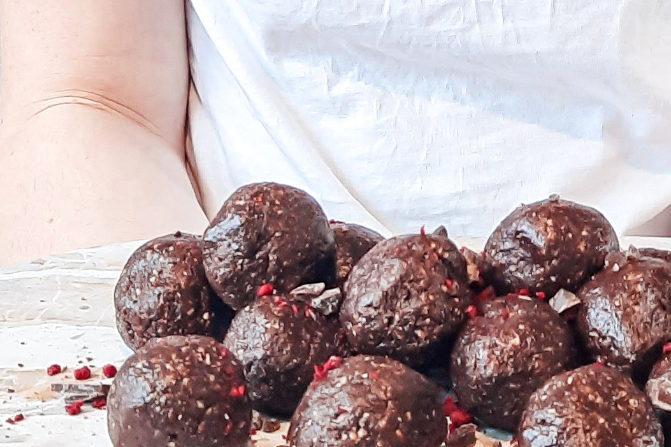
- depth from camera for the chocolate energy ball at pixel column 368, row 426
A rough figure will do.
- 46 centimetres
